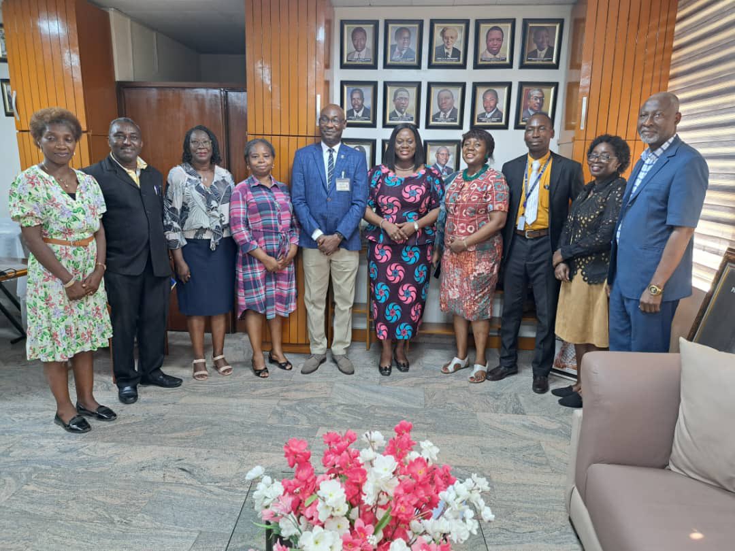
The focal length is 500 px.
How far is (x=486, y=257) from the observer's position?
3.42m

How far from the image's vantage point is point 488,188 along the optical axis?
330cm

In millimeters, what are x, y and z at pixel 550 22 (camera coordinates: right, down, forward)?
(1416, -1957, 3873)

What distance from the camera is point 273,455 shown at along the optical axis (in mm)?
2551

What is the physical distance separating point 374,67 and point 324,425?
2.87 m

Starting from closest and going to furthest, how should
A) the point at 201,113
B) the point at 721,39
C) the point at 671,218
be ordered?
the point at 671,218
the point at 721,39
the point at 201,113

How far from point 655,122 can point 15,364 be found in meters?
4.38

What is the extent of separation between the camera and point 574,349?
11.5ft

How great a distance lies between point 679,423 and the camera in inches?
70.0

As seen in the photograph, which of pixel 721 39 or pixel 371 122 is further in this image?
pixel 371 122

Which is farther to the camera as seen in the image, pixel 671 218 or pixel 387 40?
pixel 387 40

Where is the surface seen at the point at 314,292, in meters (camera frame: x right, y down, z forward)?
(-0.39, 0.13, 3.68)

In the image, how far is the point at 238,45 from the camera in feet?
16.7

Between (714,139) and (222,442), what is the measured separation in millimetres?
3240

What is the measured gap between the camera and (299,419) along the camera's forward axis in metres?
2.93

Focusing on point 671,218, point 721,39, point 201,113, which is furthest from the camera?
point 201,113

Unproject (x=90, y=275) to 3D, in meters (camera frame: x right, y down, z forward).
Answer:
(-1.48, 0.00, 2.67)

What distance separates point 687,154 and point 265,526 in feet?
7.51

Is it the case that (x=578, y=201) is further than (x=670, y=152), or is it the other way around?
(x=578, y=201)

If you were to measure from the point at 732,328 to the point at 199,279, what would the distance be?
3.06 meters

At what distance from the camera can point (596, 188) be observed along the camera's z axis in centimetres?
293

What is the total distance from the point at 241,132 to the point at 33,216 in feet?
6.94

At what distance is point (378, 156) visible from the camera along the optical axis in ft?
14.0
